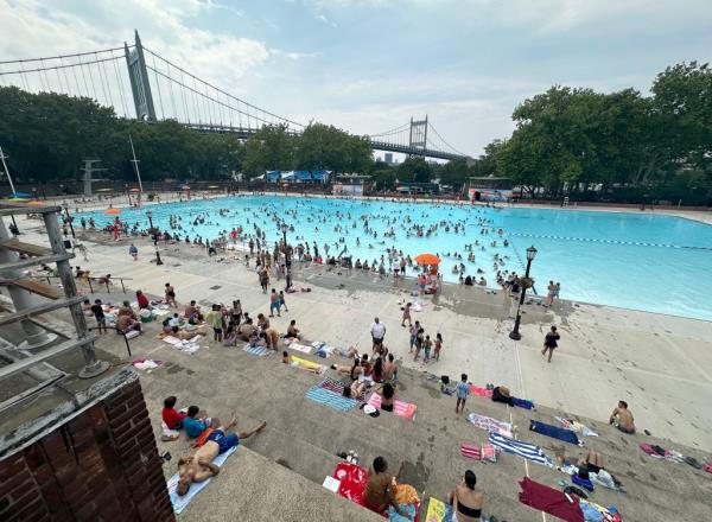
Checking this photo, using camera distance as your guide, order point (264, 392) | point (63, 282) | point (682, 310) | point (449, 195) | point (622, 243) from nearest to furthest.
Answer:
point (63, 282) → point (264, 392) → point (682, 310) → point (622, 243) → point (449, 195)

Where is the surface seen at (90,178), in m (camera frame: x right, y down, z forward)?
(-46.68, -14.52, 55.72)

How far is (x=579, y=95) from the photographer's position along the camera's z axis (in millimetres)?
50500

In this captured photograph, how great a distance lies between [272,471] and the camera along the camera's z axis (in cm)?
439

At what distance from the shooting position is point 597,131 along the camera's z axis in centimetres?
4966

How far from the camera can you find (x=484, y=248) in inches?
1247

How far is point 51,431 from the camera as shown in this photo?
212 centimetres

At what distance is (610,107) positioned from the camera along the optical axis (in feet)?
160

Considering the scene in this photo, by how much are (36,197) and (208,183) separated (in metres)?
32.8

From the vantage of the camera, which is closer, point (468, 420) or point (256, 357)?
point (468, 420)

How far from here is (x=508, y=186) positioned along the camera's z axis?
59.2 metres

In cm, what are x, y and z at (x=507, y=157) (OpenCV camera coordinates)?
(2611, -1792, 5462)

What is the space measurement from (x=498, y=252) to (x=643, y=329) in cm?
1748

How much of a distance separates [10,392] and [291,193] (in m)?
71.8

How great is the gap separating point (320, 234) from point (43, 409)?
118 feet

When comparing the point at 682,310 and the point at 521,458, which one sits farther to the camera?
the point at 682,310

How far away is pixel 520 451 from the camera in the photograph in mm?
6820

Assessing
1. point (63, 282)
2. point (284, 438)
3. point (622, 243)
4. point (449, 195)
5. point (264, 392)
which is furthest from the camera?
point (449, 195)

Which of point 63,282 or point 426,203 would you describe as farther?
point 426,203

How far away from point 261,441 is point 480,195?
6165 cm

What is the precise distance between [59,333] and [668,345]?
1815 cm

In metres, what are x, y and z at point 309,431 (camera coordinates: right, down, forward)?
(-0.99, 3.59, 6.68)

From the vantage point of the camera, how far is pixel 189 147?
7262cm
